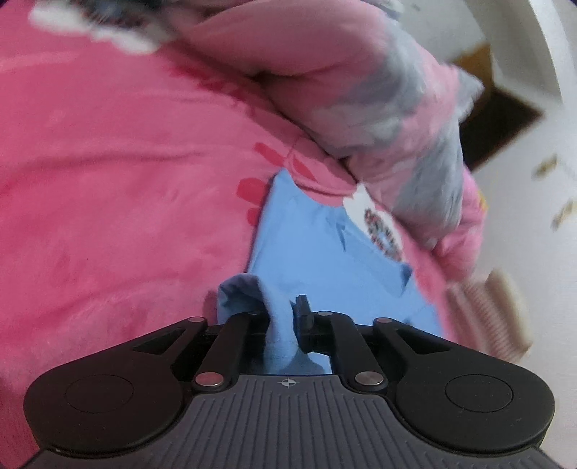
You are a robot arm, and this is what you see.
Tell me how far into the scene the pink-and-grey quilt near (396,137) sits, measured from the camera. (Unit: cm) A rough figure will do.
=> About 40cm.
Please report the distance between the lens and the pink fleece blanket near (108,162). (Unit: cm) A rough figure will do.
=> The pink fleece blanket near (108,162) sits about 12cm away.
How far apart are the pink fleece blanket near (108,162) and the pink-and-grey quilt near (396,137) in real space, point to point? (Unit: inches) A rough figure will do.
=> Around 16in, point to point.
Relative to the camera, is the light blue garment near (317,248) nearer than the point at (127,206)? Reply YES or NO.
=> NO.
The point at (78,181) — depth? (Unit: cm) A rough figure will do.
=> That's 10cm.
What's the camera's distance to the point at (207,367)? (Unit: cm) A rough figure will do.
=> The camera is 6cm from the point at (207,367).
